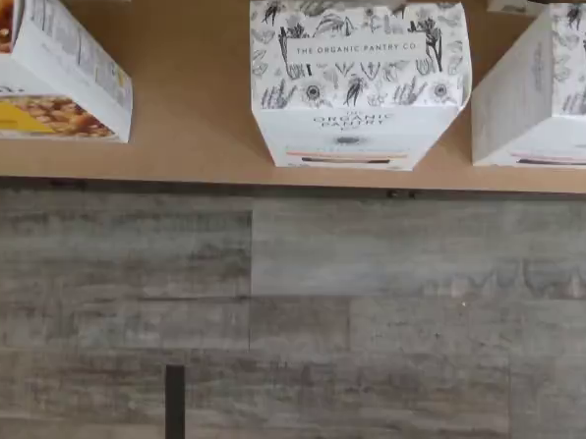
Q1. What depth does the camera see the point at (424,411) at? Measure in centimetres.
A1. It's about 55.9 cm away.

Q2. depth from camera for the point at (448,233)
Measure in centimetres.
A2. It's roughly 57.8 cm from the lens.

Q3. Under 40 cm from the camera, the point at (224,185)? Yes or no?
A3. no

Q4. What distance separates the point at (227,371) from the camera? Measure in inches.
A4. I'd estimate 22.6 in.

